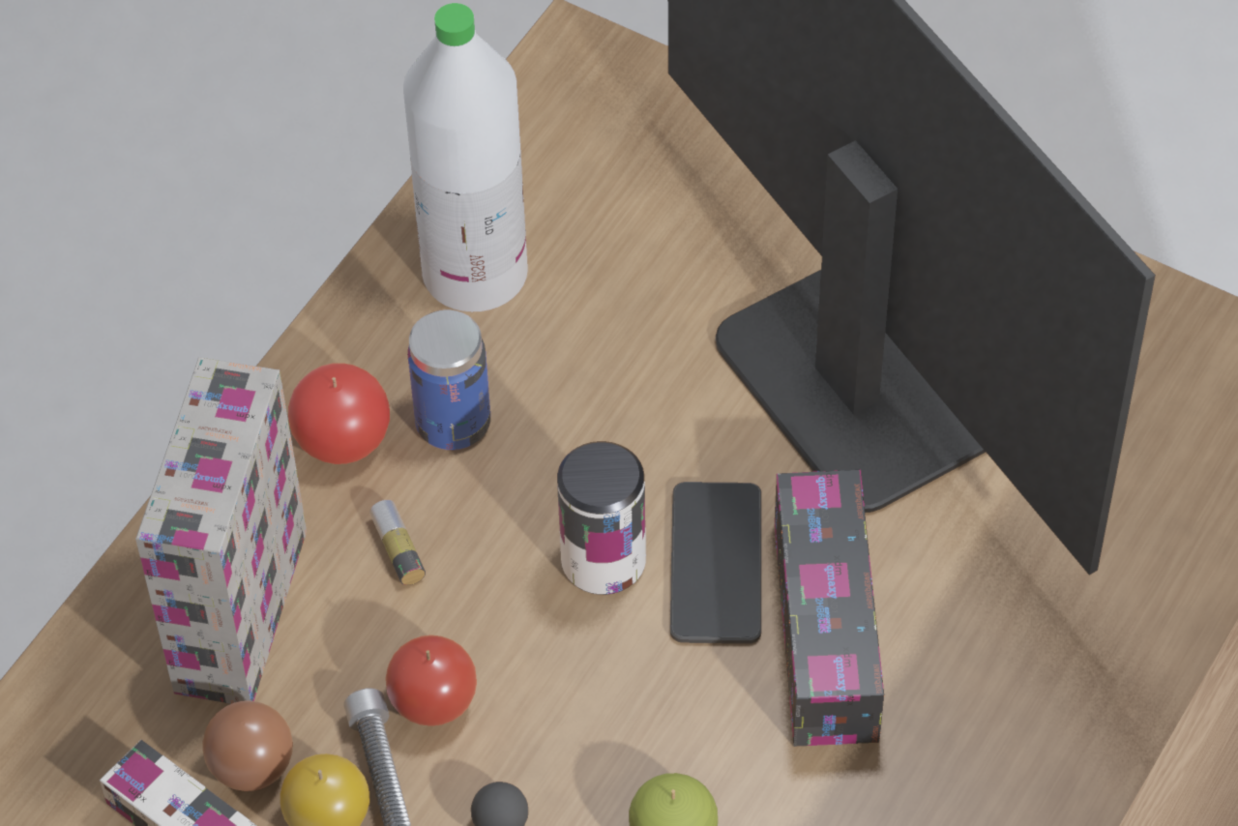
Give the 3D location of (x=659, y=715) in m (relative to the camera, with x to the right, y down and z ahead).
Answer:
(0.030, 0.229, 2.484)

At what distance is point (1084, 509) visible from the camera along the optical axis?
7.829 feet

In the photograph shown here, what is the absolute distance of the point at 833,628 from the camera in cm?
244.1

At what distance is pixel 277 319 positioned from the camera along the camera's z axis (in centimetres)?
347.5

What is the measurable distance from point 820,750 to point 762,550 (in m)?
0.182

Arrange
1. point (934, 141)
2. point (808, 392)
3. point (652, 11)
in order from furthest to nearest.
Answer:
point (652, 11) → point (808, 392) → point (934, 141)

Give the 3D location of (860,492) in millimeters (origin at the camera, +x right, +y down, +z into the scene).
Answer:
(185, 61, 2511)

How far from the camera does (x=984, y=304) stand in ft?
7.801

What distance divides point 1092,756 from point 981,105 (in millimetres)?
529

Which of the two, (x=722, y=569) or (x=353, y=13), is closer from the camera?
(x=722, y=569)

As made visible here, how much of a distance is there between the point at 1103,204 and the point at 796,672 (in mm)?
1266

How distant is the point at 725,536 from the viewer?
2.566m

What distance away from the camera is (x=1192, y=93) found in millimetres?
3638

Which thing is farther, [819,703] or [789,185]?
[789,185]

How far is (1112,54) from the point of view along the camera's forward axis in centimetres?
367.2

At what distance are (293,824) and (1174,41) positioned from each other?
1.707 m

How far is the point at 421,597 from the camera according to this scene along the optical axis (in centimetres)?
254.7

